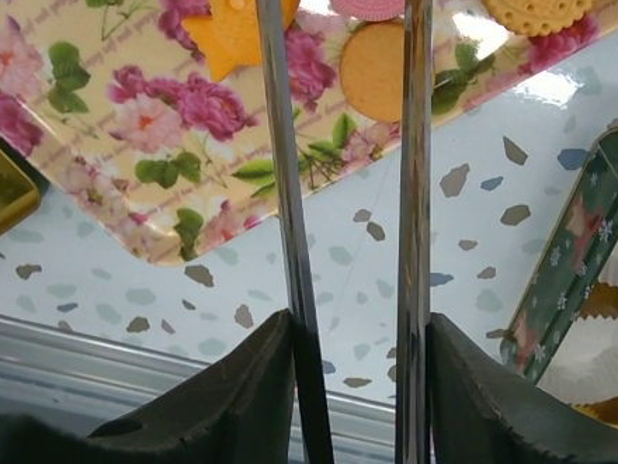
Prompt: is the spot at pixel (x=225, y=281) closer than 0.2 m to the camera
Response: Nope.

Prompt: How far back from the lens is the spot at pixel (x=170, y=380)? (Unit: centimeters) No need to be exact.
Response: 40 cm or so.

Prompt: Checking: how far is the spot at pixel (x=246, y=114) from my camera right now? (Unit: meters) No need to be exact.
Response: Estimated at 0.27 m.

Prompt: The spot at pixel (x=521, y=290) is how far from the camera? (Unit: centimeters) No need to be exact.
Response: It's about 31 cm away.

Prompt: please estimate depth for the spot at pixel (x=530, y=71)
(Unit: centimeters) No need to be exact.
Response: It's about 22 cm away.

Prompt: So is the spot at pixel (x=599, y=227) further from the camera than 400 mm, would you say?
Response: Nope.

